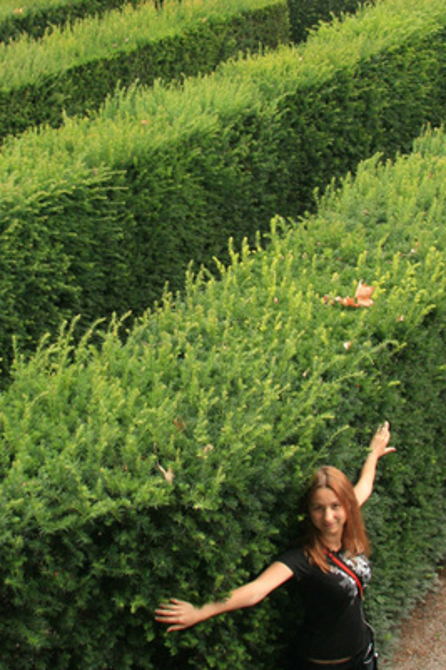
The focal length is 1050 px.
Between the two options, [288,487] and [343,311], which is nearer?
[288,487]

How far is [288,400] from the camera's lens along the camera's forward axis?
441cm

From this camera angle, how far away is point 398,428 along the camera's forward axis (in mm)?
5301

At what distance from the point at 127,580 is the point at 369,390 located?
1595mm

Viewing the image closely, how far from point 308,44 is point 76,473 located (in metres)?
9.02

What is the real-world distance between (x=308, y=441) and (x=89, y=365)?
1.12 meters

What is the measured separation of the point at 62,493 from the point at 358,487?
1.52 meters

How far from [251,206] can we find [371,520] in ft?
16.9

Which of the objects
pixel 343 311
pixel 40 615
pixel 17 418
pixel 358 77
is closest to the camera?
pixel 40 615

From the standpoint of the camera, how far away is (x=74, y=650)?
3803 millimetres

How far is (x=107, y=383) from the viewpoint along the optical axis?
14.7 feet

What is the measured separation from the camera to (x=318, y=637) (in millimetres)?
4324

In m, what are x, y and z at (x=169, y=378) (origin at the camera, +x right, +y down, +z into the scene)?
(-0.24, 0.19, 4.72)

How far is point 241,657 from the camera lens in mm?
4173

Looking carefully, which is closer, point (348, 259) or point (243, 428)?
point (243, 428)

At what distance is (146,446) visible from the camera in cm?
406

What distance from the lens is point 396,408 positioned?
5.22m

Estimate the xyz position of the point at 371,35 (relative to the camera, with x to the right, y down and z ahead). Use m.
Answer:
(1.71, -3.45, 12.03)

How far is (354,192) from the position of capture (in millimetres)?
7056

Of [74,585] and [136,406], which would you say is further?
[136,406]

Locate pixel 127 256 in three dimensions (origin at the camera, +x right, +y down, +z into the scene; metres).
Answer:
(-0.77, -0.63, 8.42)

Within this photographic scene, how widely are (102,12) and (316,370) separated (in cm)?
1388

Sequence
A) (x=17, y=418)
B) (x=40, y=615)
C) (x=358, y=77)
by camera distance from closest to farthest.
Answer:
1. (x=40, y=615)
2. (x=17, y=418)
3. (x=358, y=77)
